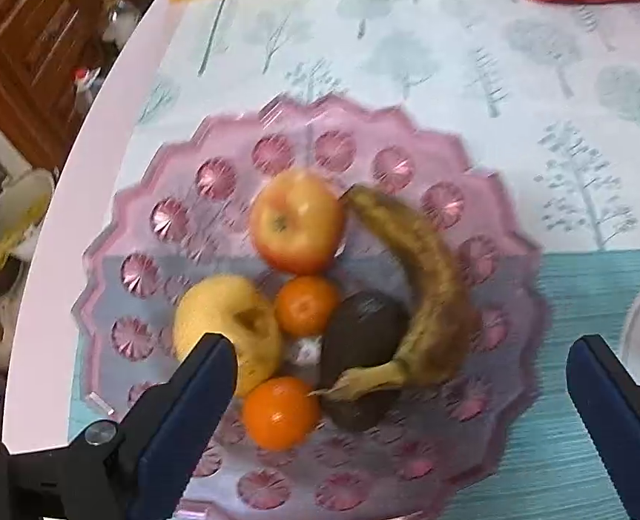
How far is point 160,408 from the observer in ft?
0.29

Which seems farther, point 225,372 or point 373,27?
point 373,27

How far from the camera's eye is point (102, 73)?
139.2 centimetres

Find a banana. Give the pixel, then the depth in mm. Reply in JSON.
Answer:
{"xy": [422, 279], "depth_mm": 246}

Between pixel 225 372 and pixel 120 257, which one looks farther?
pixel 120 257

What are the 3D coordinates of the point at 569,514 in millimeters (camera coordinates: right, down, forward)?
(150, 170, 228)

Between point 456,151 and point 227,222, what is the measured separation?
0.536 feet

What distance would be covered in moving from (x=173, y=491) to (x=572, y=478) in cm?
26.3

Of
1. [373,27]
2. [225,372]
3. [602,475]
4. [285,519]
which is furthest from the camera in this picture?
[373,27]

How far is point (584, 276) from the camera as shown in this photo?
29.2cm

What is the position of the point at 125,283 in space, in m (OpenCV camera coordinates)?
(-0.127, 0.017, 0.279)

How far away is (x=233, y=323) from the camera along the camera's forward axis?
0.806ft

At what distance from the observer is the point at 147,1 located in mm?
1534

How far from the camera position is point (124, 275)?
0.28 metres

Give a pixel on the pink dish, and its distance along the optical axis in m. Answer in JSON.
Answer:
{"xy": [474, 190], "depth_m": 0.261}

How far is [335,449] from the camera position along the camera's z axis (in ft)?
0.81

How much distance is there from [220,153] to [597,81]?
361 millimetres

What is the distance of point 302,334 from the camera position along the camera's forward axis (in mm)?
276

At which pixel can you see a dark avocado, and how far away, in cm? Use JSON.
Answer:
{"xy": [363, 346], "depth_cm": 23.6}

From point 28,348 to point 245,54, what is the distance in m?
0.34
